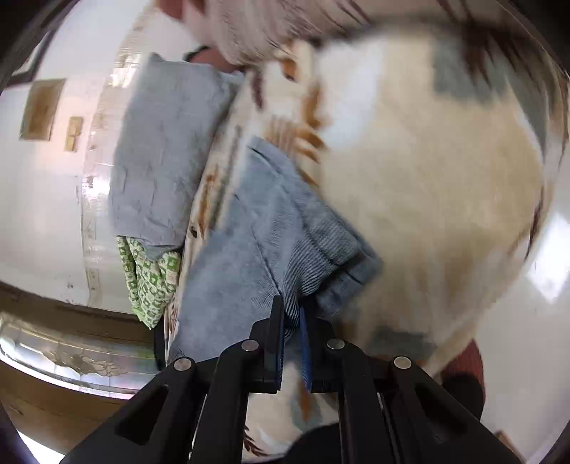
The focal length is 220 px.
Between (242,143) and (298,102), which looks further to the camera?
(242,143)

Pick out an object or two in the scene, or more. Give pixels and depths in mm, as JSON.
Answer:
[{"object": "jeans", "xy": [270, 235], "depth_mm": 178}, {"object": "grey quilted pillow", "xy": [164, 157], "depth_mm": 534}]

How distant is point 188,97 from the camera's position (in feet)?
1.532

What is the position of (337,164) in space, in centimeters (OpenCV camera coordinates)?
(3.1, -5.1, 13.2)

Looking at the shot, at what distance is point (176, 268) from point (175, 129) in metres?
0.447

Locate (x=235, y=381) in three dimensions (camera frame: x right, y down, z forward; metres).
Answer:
(-0.017, 0.043, 0.058)

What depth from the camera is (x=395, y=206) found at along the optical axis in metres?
0.102

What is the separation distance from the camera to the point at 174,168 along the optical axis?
1.804 feet

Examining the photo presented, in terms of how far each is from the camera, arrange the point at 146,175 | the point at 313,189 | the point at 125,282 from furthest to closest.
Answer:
the point at 125,282
the point at 146,175
the point at 313,189

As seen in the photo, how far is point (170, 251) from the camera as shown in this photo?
0.665m

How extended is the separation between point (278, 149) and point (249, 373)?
0.187m

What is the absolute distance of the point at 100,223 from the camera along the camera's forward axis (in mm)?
838

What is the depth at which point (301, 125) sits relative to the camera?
0.166 m

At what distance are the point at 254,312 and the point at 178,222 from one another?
1.825ft

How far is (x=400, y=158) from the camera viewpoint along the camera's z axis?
0.099 meters

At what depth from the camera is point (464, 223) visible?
7.6cm

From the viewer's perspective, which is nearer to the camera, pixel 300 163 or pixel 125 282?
pixel 300 163

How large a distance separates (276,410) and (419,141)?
0.740ft
